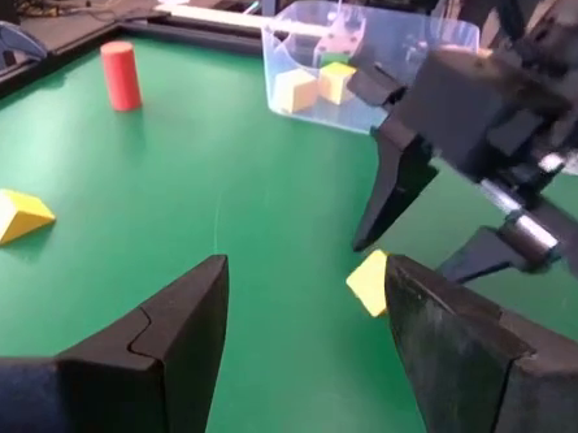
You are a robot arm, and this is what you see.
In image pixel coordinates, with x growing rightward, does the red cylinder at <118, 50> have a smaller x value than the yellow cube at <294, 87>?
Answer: yes
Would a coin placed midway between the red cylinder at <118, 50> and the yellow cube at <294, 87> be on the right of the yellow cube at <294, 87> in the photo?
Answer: no
